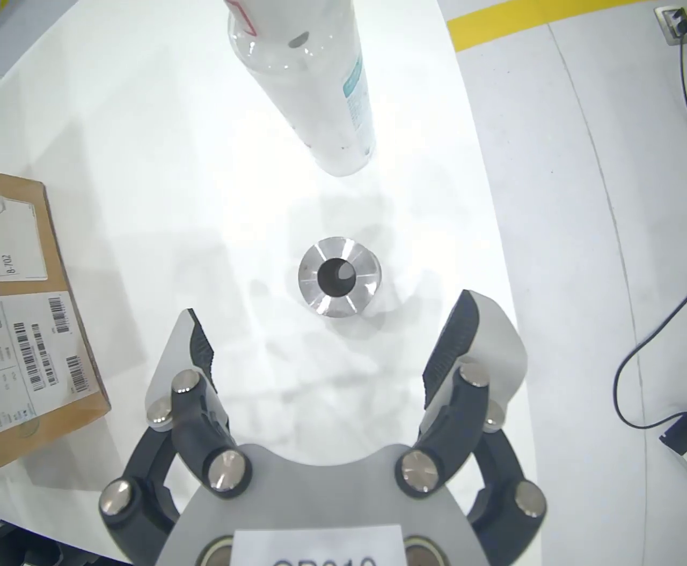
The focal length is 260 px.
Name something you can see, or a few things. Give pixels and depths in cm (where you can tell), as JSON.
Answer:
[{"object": "bench", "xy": [160, 161], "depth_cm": 19.6}, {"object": "metal ring-shaped fitting", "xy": [338, 277]}, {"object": "clear bottle", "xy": [317, 80]}]

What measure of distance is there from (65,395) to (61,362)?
28 mm

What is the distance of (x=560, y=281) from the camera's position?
2.129ft

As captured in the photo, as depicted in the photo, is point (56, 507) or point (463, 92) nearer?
point (463, 92)

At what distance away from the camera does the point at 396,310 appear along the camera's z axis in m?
0.170

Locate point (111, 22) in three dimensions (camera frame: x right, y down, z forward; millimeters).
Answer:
(-186, -228, 193)

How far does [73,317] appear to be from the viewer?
0.224 metres

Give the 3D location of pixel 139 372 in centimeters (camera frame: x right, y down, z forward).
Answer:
(-16.9, 7.6, 23.0)

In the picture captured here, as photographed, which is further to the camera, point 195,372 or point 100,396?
point 100,396

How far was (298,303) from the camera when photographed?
0.186 metres

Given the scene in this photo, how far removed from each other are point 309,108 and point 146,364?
243 mm

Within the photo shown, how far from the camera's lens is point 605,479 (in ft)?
2.191

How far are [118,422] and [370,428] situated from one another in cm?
24.0

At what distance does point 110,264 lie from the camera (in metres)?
0.222

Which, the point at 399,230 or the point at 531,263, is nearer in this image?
the point at 399,230

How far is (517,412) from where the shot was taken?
0.160 metres

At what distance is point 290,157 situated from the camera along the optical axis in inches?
6.79
